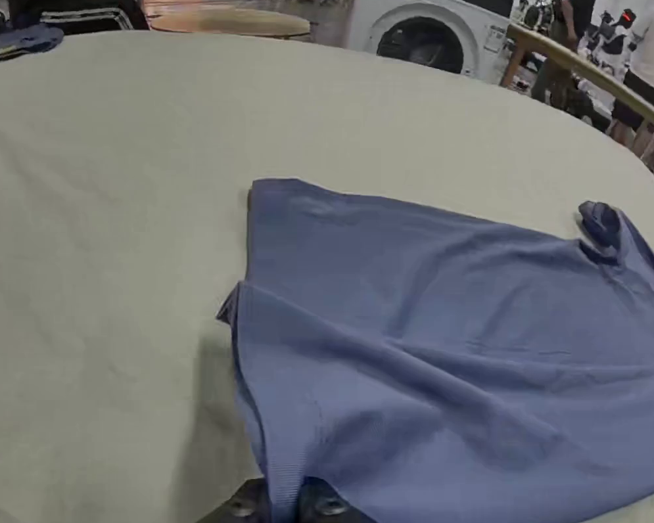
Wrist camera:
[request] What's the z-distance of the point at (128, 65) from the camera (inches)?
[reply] Roughly 21.6 inches.
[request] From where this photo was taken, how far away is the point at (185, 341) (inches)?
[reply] Roughly 8.9 inches.
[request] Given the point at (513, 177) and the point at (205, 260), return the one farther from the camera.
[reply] The point at (513, 177).
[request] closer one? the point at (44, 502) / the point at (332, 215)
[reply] The point at (44, 502).
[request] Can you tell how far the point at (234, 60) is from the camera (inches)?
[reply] Roughly 24.7 inches.
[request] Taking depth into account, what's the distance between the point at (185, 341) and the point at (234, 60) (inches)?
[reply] Roughly 23.4 inches.
